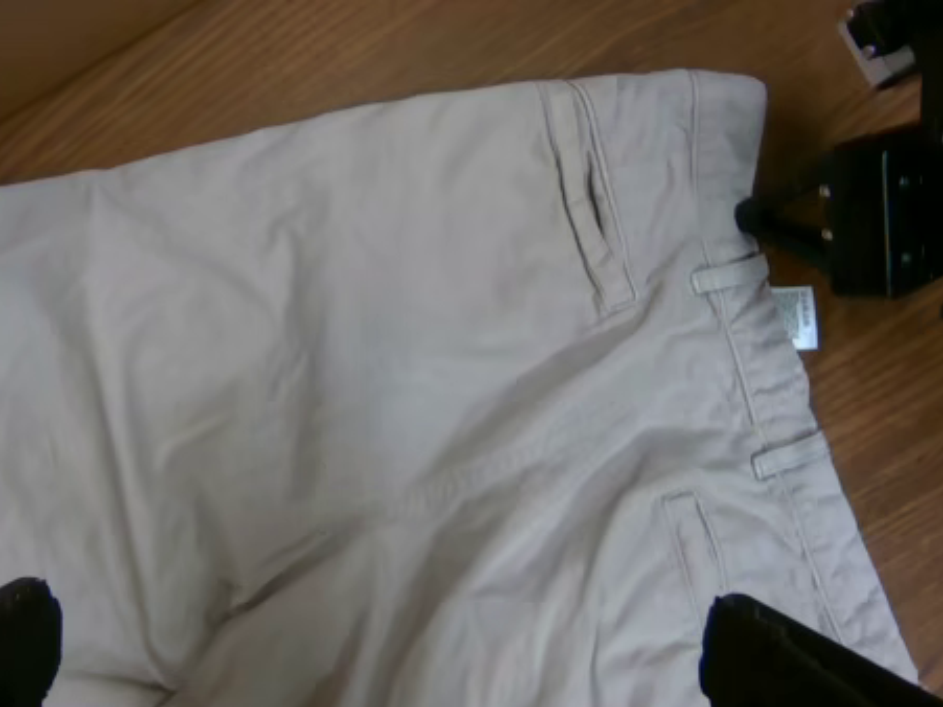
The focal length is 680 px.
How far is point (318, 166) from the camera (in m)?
0.396
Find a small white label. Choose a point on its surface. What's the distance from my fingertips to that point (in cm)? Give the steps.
Where the fingertips would meet: at (378, 619), depth ≈ 9.5 cm
Small white label: at (793, 300), depth ≈ 39.0 cm
Ahead = object depth - fingertip depth = 39.0 - 9.5 = 29.5 cm
Right of the fingertips ≈ 23.7 cm
Down from the fingertips ≈ -7.9 cm
Straight-line distance = sqrt(ahead^2 + right^2 + down^2) = sqrt(29.5^2 + 23.7^2 + (-7.9)^2) = 38.7 cm
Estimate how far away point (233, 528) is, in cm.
37.6
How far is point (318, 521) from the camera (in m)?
0.377
